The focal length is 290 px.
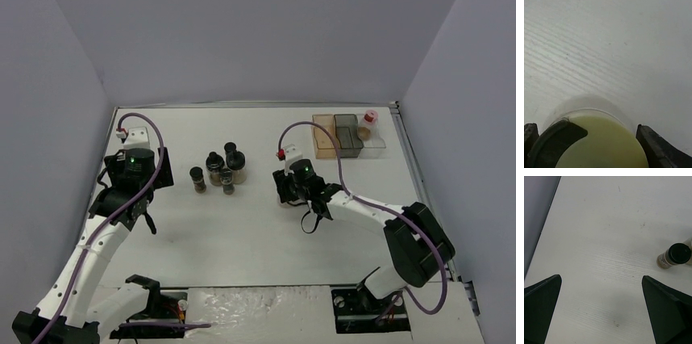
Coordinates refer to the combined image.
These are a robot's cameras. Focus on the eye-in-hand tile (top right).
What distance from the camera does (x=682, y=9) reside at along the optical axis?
0.729 ft

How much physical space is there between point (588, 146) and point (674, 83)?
0.422ft

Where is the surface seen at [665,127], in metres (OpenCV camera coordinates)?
(0.042, 0.033, 0.215)

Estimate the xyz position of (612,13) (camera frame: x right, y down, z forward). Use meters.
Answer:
(0.003, -0.053, 0.217)

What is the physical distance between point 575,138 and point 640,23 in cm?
13.7

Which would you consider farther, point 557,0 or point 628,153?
point 557,0

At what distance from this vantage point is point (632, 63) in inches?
8.51

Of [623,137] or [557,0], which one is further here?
[557,0]

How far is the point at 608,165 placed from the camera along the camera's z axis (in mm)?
105

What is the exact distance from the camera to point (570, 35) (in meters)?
0.214

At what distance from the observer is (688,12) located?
22.2cm

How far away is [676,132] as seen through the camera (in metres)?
0.215

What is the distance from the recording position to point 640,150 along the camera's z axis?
0.352ft

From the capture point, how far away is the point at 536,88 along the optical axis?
0.685 ft

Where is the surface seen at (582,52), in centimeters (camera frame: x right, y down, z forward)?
(-1.9, -2.3, 21.4)

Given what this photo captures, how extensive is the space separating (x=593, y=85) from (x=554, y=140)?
0.365 ft

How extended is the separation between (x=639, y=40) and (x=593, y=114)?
12.2cm

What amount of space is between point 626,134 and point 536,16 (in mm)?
140

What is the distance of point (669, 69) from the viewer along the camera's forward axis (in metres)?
0.218

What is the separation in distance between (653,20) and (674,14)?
1.7 centimetres
